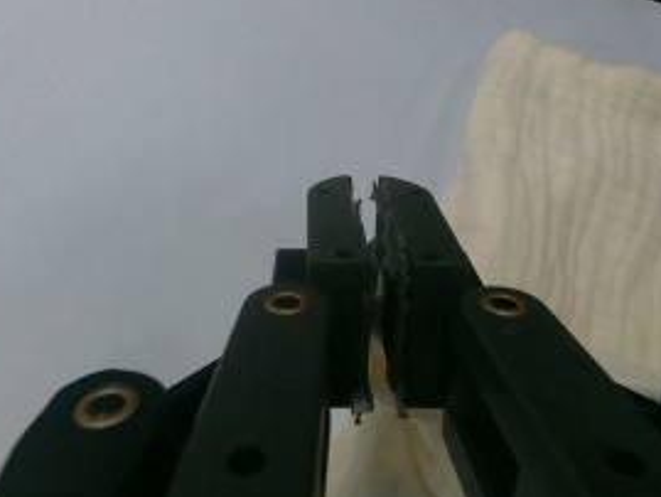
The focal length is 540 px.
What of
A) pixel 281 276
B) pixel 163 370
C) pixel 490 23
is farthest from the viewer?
pixel 490 23

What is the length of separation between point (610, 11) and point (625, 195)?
5.01 inches

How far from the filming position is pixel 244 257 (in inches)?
7.18

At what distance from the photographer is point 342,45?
0.25 meters

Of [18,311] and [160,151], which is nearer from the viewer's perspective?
[18,311]

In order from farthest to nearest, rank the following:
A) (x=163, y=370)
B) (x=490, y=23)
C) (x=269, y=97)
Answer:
(x=490, y=23)
(x=269, y=97)
(x=163, y=370)

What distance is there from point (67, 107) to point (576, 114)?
21.4 centimetres

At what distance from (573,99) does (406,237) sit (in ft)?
0.59

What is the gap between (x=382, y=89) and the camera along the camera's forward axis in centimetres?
23.1

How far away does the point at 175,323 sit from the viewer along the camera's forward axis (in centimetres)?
16.8

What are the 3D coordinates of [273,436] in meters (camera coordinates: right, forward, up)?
(-0.006, 0.054, -0.019)

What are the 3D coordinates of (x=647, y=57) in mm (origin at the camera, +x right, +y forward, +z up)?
(150, 249, 90)

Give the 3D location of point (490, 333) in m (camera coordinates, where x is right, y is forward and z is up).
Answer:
(0.021, 0.070, -0.011)

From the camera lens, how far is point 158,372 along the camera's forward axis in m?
0.16

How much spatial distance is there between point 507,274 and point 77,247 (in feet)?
0.48

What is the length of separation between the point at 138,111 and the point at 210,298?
96 millimetres

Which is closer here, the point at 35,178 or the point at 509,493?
the point at 509,493

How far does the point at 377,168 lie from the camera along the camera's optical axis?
8.11 inches

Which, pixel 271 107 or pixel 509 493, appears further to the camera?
pixel 271 107

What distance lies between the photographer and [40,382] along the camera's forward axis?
0.16 m

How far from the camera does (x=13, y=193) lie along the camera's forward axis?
0.20 meters

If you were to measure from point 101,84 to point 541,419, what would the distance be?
0.751 ft

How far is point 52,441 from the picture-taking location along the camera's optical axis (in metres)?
0.06
